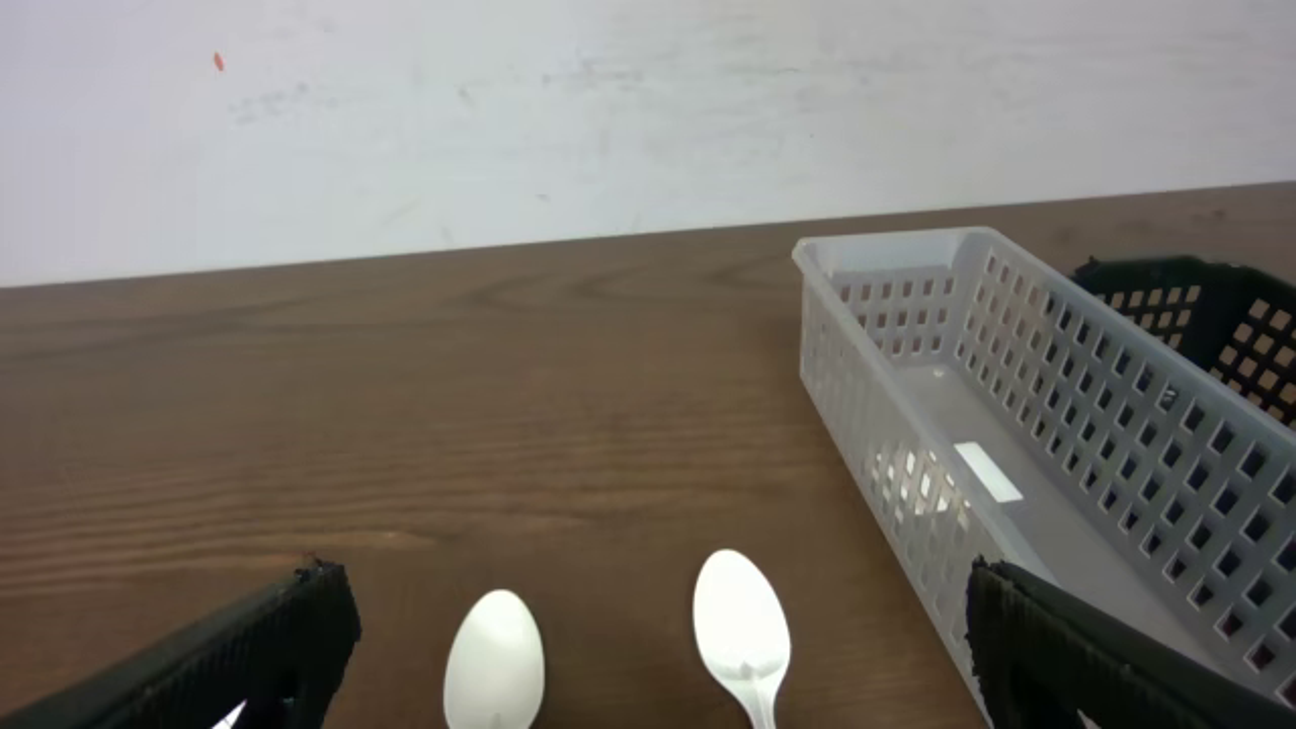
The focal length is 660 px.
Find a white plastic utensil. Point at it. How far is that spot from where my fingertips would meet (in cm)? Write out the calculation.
Where the fingertips would meet: pixel (646, 598), depth ~ 9.5 cm
White plastic utensil: pixel (740, 624), depth ~ 26.4 cm
Ahead = object depth - fingertip depth = 26.4 - 9.5 = 16.9 cm
Right of the fingertips ~ 3.6 cm
Down from the fingertips ~ 7.1 cm
Distance = sqrt(ahead**2 + right**2 + down**2) = sqrt(16.9**2 + 3.6**2 + 7.1**2) = 18.7 cm
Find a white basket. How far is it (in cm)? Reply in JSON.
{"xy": [964, 351], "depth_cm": 41.2}
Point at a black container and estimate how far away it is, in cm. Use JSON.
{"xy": [1211, 306], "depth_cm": 36.7}
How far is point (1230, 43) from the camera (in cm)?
61.0
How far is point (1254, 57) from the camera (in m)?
0.623
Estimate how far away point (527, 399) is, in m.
0.408
